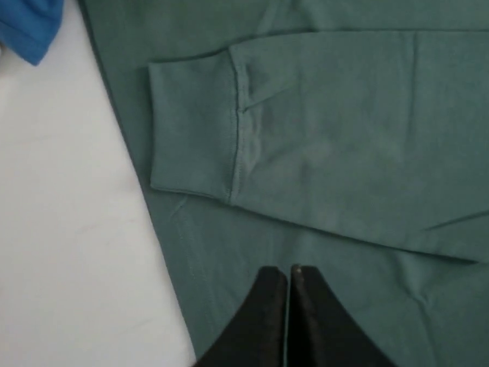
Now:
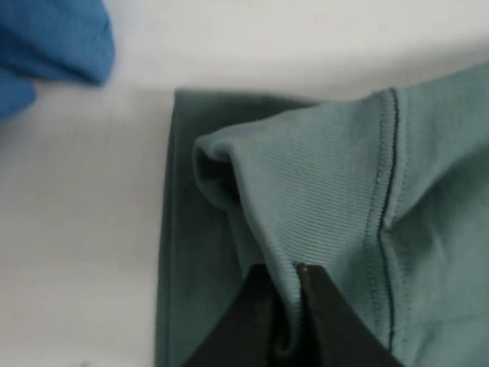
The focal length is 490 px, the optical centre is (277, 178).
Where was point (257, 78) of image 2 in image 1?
out of view
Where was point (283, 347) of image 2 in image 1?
on the gripper
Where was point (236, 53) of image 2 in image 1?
out of view
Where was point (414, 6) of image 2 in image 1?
out of view
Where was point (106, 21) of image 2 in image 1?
out of view
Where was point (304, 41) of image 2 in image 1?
out of view
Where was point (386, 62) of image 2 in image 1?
out of view
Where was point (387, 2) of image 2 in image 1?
out of view
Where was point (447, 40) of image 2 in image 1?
out of view
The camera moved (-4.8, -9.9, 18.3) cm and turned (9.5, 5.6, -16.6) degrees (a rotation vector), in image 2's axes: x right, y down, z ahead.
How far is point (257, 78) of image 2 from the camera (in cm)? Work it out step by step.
In image 1: out of view, so can't triangulate
Depth by eye ≈ 15.4 cm
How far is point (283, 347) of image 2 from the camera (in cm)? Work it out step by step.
In image 1: it moves with the camera, so can't triangulate
Depth by eye ≈ 9.4 cm
